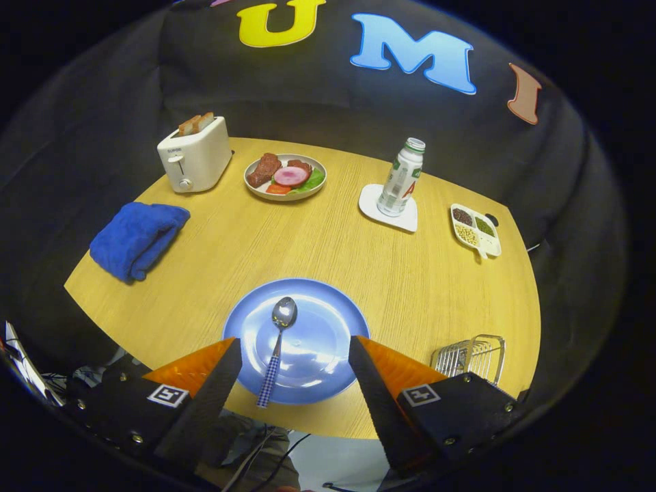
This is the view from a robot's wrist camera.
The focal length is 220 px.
distance from the bottle @ 402,177 to the spoon @ 279,342? A rough figure will do. Spell it out.
Thirty-eight centimetres
distance from pixel 242,167 to the desk @ 335,253? A rough figure will do. Spell it out.
Thirty-nine centimetres
distance from the folded blue cloth @ 138,239 to the white coaster @ 372,202? A rough figure will do. Spell it out.
Forty-eight centimetres
distance from the small divided tray @ 475,229 to the white toaster @ 195,161? A rough figure will do. Spell it out.
Sixty-seven centimetres
distance from the blue plate @ 322,322 to pixel 123,227? A rough figure will do. Spell it out.
Forty-two centimetres
distance from pixel 432,132 to pixel 208,282? A rough figure will do. Spell it out.
Sixty-eight centimetres
What's the distance from my viewpoint to the bottle @ 402,177? A rough figure will do. Spell it out.
Thirty-nine centimetres
